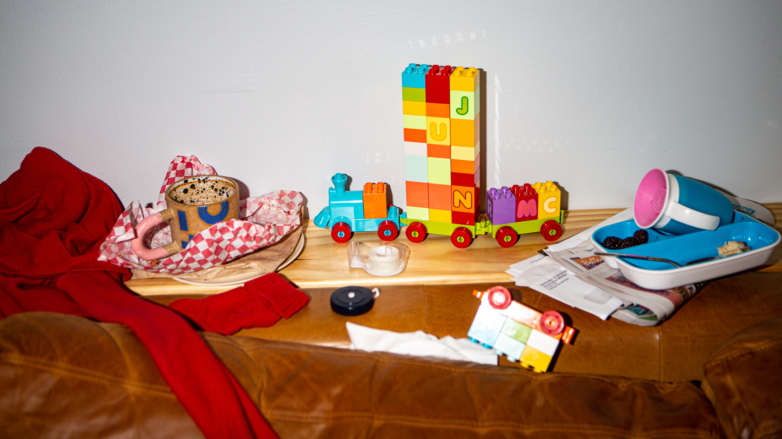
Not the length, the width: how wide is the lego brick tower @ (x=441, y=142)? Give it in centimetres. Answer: 9.1 centimetres.
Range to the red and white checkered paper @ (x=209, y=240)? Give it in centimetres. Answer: 71.6 centimetres.
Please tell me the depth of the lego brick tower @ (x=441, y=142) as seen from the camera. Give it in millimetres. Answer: 765 millimetres.
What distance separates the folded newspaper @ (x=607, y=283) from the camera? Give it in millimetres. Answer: 711 millimetres.
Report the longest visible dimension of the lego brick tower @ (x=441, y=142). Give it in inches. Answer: 7.6 inches.
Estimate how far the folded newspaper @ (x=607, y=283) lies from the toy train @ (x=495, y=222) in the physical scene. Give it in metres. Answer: 0.163 metres.
